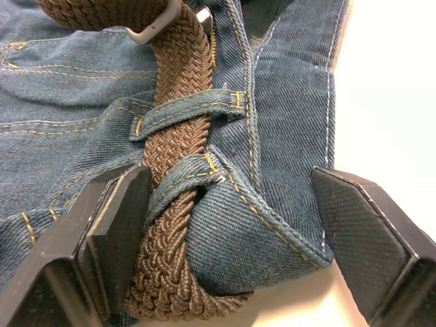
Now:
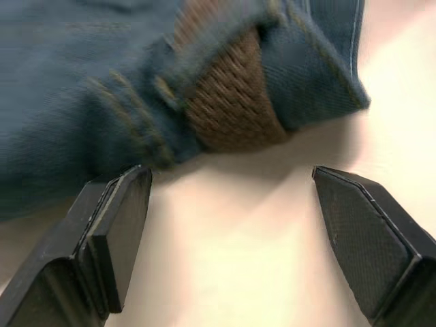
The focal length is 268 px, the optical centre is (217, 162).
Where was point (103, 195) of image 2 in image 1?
on the gripper
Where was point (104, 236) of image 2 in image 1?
on the gripper
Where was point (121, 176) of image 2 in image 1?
on the gripper
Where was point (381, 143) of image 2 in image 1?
hidden
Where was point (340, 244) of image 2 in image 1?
on the gripper
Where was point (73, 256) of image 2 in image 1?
on the gripper
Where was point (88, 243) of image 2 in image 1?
on the gripper
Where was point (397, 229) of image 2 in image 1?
on the gripper
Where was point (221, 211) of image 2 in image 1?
out of view
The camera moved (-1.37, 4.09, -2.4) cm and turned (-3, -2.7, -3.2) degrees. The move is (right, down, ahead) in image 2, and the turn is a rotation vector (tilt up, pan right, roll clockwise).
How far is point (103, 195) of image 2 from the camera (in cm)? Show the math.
Match in image 1: it moves with the camera, so can't triangulate
Estimated depth: about 7.0 cm
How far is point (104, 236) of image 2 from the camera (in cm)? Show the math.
Match in image 1: it moves with the camera, so can't triangulate
Estimated depth: about 5.9 cm
